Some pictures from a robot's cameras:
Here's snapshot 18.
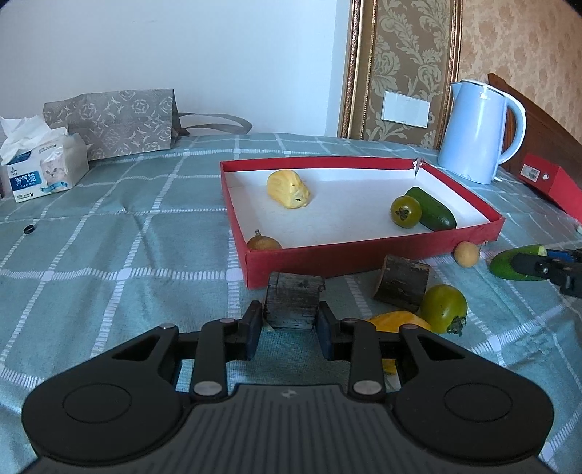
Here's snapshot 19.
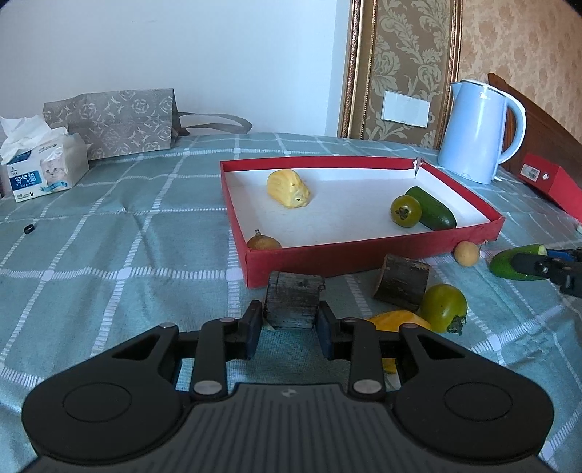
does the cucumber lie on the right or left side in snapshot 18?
right
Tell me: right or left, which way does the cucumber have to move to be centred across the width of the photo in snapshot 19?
left
